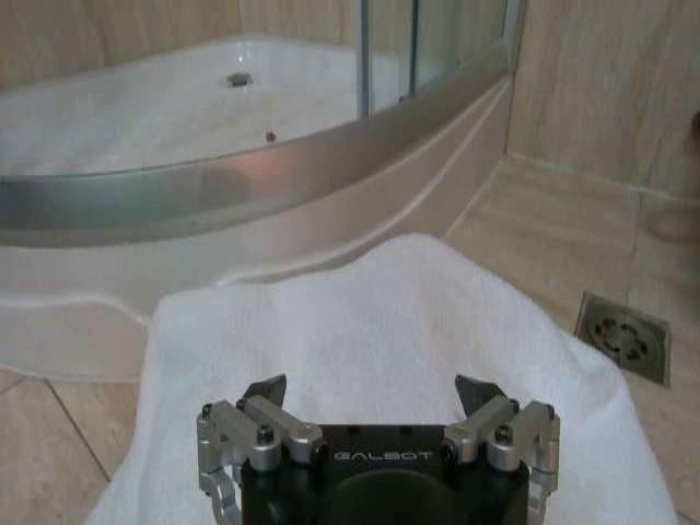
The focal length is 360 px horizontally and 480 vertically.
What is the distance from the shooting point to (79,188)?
0.36 meters

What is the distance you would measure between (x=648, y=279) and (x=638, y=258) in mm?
38

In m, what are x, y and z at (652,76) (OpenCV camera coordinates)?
(0.542, -0.261, 0.643)

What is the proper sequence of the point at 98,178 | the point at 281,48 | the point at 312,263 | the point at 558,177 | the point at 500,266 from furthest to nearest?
the point at 281,48, the point at 558,177, the point at 500,266, the point at 312,263, the point at 98,178

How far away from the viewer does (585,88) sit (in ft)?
2.31

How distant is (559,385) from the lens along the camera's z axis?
308 millimetres

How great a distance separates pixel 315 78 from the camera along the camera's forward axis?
3.039 ft

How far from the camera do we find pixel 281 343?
338 mm

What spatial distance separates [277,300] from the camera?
14.97 inches

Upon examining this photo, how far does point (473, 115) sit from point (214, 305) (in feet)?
1.73

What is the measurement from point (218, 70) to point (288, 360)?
0.90m

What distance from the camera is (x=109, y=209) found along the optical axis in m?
0.37

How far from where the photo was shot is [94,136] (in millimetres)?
756

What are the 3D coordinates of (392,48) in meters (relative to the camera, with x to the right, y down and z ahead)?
(0.052, -0.217, 0.469)

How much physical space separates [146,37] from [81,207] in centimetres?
79.1

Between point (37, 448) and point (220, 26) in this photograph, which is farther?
point (220, 26)

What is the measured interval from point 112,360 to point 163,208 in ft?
0.53

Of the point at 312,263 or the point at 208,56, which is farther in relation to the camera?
the point at 208,56

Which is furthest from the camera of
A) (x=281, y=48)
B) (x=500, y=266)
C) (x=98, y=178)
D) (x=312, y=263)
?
(x=281, y=48)

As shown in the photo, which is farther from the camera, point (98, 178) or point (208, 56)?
point (208, 56)

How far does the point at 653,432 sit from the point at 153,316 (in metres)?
0.57

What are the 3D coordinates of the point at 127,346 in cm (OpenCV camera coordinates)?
(-26.5, 6.9, 41.8)

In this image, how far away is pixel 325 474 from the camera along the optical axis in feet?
0.42
